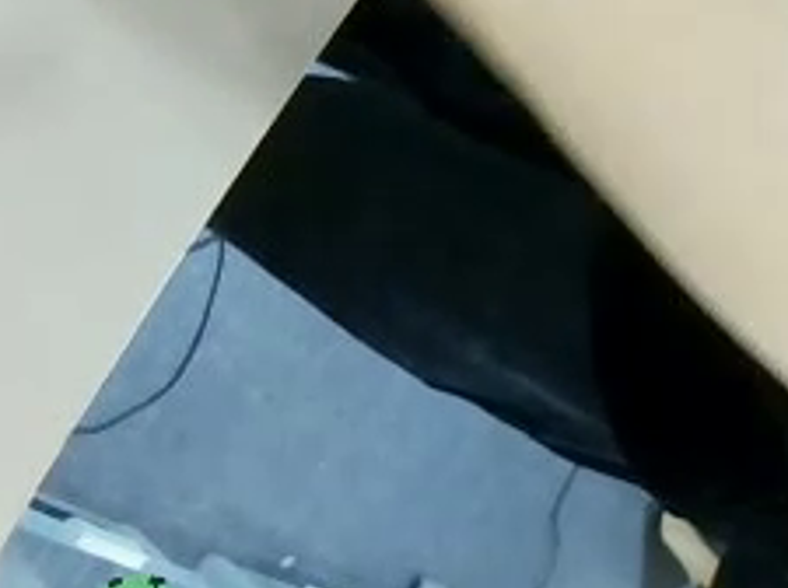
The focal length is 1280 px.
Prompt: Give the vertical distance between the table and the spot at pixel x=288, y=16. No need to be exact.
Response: Its height is 0 centimeters.

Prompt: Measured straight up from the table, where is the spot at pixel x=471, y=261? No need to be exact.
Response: It's 2 centimeters up.

